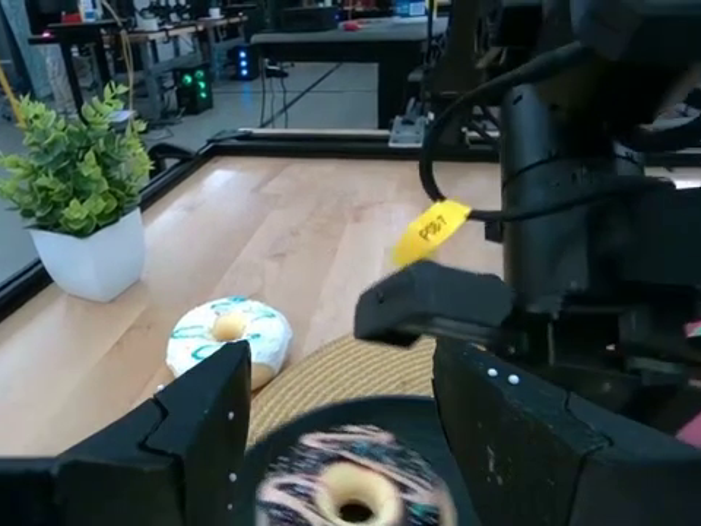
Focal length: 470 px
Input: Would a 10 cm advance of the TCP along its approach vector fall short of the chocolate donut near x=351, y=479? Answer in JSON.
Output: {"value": false}
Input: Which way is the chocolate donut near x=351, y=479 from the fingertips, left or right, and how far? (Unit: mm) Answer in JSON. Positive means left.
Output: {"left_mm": -16}
